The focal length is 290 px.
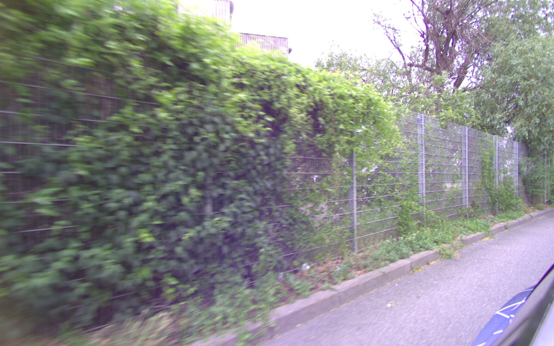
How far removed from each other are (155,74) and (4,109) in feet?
3.56

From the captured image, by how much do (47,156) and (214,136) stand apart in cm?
140

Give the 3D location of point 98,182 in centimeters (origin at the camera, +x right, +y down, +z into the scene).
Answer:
(-143, 7, 229)

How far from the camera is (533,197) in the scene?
1201cm

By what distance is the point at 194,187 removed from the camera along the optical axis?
2.85m

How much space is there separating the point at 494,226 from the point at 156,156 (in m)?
8.08

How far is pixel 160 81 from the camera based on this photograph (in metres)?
2.73

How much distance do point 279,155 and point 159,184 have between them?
5.02 ft

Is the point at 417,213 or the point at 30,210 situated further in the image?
the point at 417,213

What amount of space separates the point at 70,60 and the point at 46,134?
0.58 m

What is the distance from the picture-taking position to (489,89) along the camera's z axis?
12.5m

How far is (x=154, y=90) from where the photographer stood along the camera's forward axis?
251 centimetres

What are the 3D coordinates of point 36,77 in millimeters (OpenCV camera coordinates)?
(-1761, -671, 2085)

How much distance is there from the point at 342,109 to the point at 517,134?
11.1 metres

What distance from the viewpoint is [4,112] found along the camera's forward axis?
78.5 inches

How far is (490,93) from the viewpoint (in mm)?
12557

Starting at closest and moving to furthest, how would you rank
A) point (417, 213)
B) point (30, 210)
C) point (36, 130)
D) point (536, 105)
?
1. point (30, 210)
2. point (36, 130)
3. point (417, 213)
4. point (536, 105)

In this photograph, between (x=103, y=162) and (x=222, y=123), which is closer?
(x=103, y=162)

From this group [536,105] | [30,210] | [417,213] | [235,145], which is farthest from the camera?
[536,105]

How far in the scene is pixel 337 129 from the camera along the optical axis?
4.14 m

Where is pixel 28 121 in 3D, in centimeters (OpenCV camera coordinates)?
(-181, -36, 207)

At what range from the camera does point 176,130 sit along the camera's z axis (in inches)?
106
